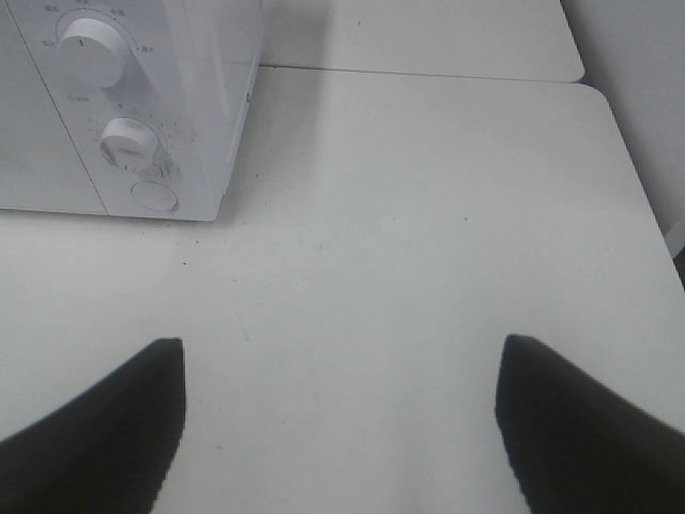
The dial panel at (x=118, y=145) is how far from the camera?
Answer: 371 mm
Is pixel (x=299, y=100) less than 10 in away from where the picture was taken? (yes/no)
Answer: no
